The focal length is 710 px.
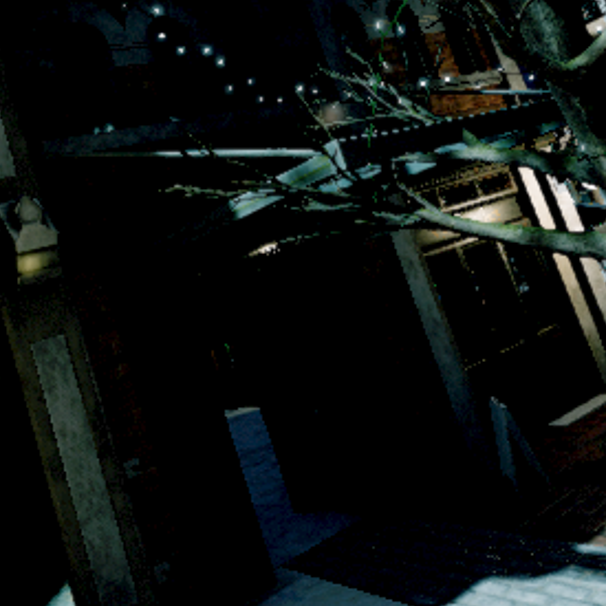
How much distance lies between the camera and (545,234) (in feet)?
12.9

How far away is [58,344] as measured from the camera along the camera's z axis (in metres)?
5.35

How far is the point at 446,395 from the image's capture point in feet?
26.6

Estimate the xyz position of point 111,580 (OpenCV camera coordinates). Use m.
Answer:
(-1.46, 2.02, 5.38)

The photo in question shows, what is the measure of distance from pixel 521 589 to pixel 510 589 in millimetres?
75

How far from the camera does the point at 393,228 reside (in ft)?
14.0

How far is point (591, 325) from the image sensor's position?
33.0ft

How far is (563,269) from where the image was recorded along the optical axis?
993cm

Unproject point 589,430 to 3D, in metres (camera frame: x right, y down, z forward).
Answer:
(3.01, 1.30, 8.88)

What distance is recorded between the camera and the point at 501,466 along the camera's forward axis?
8.13 meters

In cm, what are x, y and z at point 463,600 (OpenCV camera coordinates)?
(106, 207, 578)

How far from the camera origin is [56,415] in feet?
17.3

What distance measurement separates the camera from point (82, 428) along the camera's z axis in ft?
17.7
